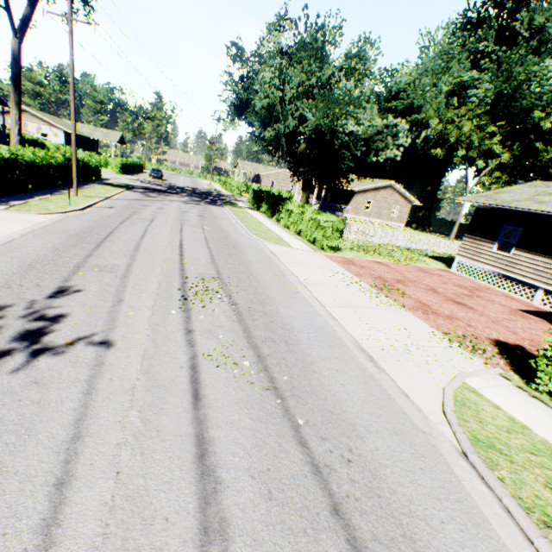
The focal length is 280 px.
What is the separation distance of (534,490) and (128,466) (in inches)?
203

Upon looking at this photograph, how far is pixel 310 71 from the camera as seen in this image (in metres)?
16.4

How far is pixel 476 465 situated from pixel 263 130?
61.6ft

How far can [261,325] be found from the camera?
655cm

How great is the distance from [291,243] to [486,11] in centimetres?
5422

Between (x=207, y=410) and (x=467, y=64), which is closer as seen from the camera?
(x=207, y=410)

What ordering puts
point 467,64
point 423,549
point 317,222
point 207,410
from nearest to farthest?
point 423,549
point 207,410
point 317,222
point 467,64

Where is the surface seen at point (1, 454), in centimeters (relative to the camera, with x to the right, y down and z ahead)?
(-288, 188, 289)

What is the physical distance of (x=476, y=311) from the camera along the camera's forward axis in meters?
11.1

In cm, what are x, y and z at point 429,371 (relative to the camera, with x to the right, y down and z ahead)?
(337, 209, 604)

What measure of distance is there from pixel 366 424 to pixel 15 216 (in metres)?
14.1

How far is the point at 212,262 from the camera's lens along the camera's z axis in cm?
1029

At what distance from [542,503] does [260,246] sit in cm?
1244

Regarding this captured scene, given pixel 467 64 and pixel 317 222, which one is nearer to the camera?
pixel 317 222

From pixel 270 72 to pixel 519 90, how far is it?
1409 inches

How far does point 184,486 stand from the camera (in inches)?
117

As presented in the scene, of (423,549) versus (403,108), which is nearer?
(423,549)

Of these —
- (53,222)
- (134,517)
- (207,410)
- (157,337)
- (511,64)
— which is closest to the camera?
(134,517)

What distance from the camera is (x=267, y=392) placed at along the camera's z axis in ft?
14.9

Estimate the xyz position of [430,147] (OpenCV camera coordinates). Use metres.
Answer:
(27.08, -22.41, 48.28)

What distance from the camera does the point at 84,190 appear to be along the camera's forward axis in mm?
19719

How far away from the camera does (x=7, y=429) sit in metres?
3.16

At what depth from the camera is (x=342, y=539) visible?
2791mm
